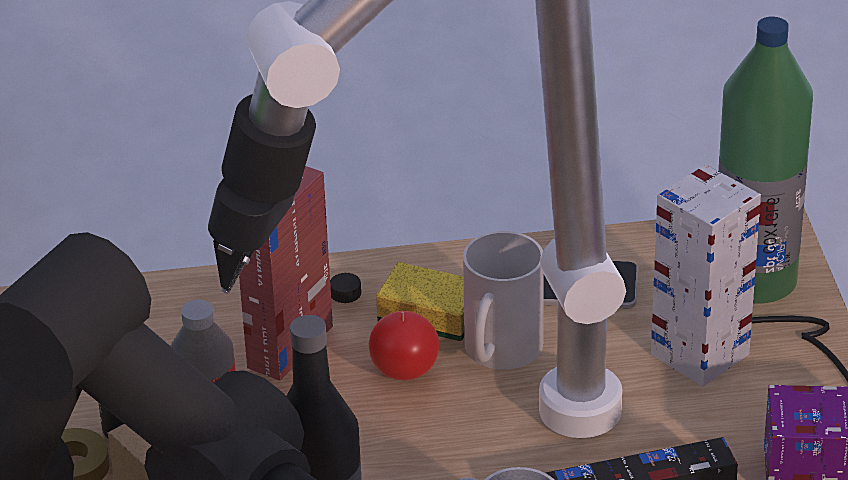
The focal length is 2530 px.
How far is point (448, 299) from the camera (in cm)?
255.5
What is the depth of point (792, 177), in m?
2.505
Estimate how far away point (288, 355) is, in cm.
251.5
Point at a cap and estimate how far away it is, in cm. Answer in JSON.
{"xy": [345, 287], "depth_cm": 260.8}
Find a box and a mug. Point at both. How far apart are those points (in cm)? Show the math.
Box: at (704, 274), depth ≈ 241.2 cm
Mug: at (503, 300), depth ≈ 246.7 cm
Difference across the image ≈ 19.2 cm
Depth difference = 246.7 - 241.2 = 5.5 cm
Total distance = √(difference across the image² + depth difference²) = √(19.2² + 5.5²) = 20.0 cm
